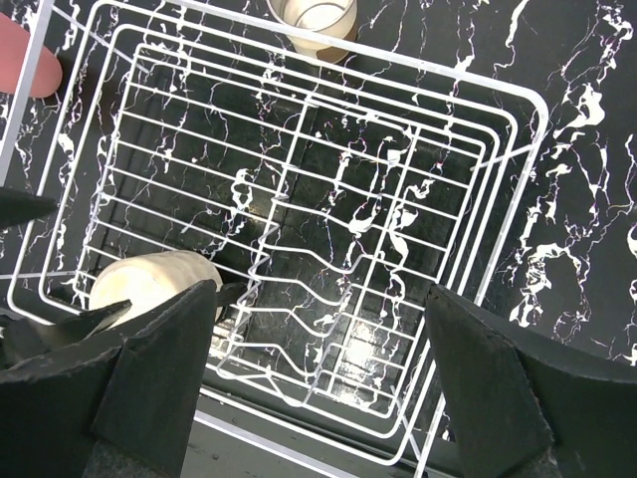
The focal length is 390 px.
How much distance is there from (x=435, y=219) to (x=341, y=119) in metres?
0.138

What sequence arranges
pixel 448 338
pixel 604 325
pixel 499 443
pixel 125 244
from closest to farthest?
pixel 499 443, pixel 448 338, pixel 604 325, pixel 125 244

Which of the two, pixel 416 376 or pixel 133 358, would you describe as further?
pixel 416 376

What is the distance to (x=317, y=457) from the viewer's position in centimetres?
40.2

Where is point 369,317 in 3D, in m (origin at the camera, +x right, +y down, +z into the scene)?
(0.048, 0.075, 0.394)

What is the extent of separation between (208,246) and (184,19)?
248mm

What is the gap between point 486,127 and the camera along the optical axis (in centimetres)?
34.7

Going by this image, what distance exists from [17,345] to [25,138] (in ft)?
1.276

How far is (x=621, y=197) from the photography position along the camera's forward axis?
36.2cm

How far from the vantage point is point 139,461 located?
90 mm

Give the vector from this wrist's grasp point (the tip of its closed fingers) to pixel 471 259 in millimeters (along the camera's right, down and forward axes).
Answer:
(128, -6, 181)

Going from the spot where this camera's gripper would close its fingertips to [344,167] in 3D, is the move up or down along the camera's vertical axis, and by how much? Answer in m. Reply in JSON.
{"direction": "up", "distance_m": 0.096}

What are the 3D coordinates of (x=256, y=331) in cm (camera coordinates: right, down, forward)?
(-7.0, 9.2, 41.0)

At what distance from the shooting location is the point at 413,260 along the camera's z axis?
0.388m

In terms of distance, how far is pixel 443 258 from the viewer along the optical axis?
0.383 m

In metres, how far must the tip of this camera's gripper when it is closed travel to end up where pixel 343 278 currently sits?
0.250

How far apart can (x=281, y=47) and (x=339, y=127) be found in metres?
0.106

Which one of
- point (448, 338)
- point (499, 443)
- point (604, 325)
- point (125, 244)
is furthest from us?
point (125, 244)

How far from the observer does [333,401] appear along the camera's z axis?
1.314ft

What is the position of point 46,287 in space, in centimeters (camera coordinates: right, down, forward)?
(-31.9, 5.1, 44.5)

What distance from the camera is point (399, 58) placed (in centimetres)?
27.8

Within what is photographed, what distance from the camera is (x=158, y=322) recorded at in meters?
0.103

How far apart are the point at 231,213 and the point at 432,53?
260mm

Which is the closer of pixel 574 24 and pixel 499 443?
pixel 499 443

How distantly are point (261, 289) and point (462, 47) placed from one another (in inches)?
12.42

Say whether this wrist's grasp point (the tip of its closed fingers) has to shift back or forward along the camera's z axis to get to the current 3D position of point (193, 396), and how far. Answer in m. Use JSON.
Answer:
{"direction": "back", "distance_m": 0.025}

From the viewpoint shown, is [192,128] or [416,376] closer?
[416,376]
